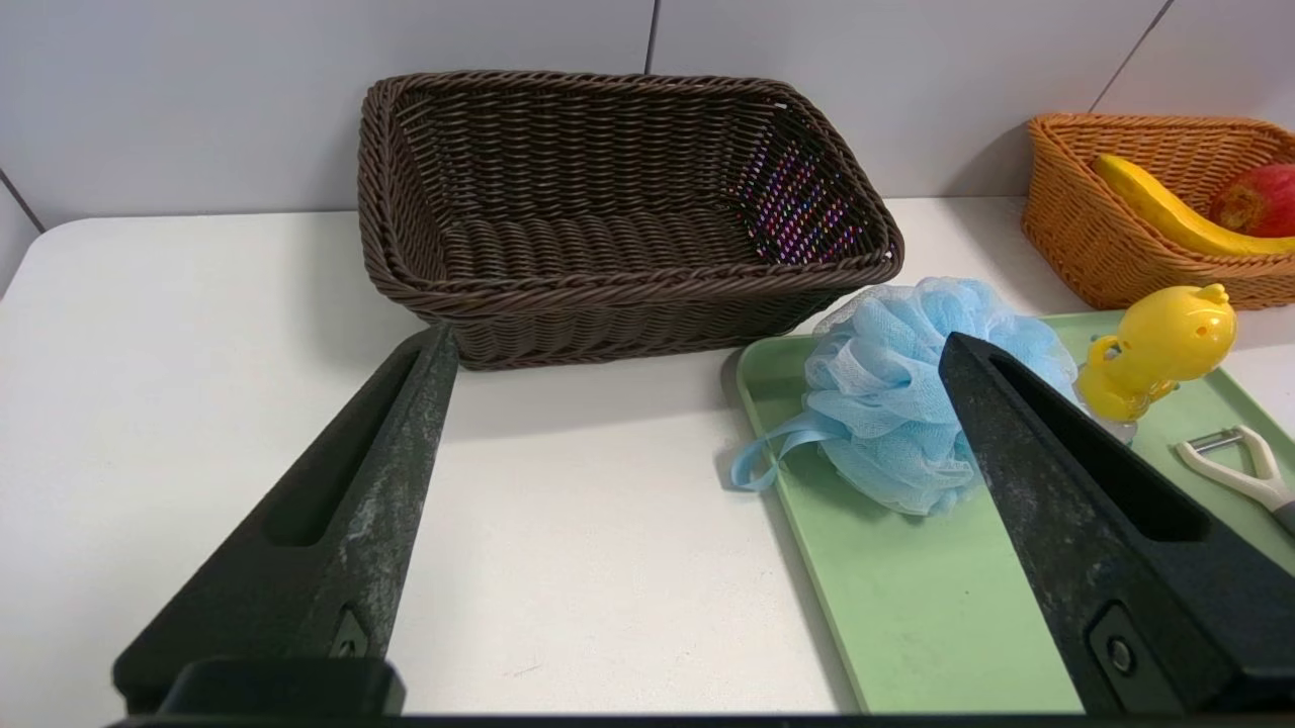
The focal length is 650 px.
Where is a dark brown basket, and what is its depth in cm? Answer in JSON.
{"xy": [613, 215], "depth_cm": 49.4}
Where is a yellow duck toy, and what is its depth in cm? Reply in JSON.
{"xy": [1176, 335], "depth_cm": 35.1}
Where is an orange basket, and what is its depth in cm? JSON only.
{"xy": [1113, 259], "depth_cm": 48.5}
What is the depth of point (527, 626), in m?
0.308
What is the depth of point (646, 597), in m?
0.324
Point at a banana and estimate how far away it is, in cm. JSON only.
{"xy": [1157, 205], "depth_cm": 54.8}
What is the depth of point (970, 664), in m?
0.322
